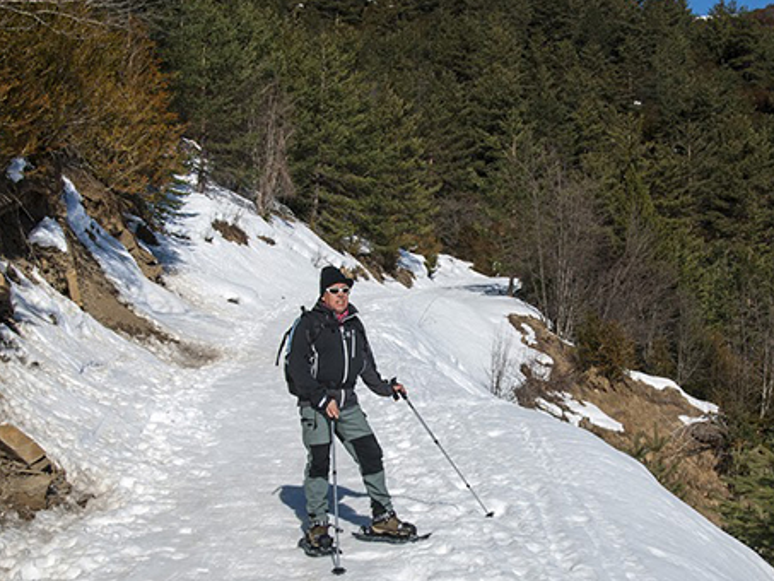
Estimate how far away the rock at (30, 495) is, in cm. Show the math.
Edge pixels: (7, 494), (49, 494)
Physical size ≈ 31.6 cm
Size in pixels = 49 - 7 = 42 px
Focal length ≈ 710 px
Depth = focal length * physical size / size in pixels = 710 * 31.6 / 42 = 534.2 cm
